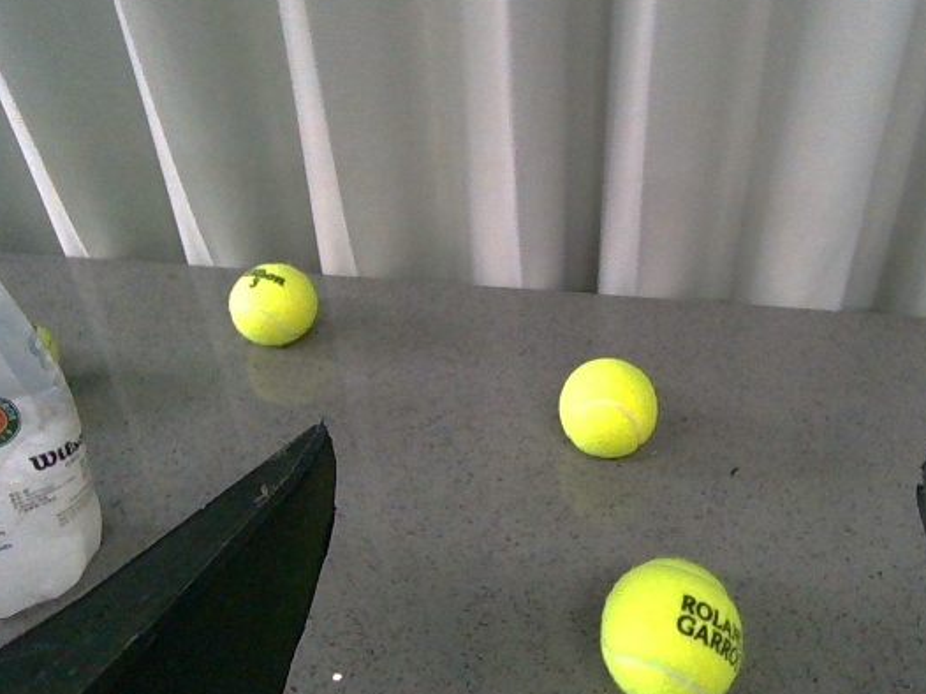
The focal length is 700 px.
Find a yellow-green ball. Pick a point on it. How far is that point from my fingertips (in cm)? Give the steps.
Where the fingertips would meet: pixel (613, 449), depth ≈ 10.0 cm
Yellow-green ball: pixel (606, 402), depth ≈ 45.3 cm
Forward = object depth − fingertip depth = 45.3 − 10.0 = 35.3 cm
Right of the fingertips ≈ 2.3 cm
Down from the fingertips ≈ 4.8 cm
Straight-line distance = √(forward² + right² + down²) = √(35.3² + 2.3² + 4.8²) = 35.7 cm
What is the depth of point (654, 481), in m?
0.463
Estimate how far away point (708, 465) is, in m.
0.478
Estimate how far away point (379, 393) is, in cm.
54.1
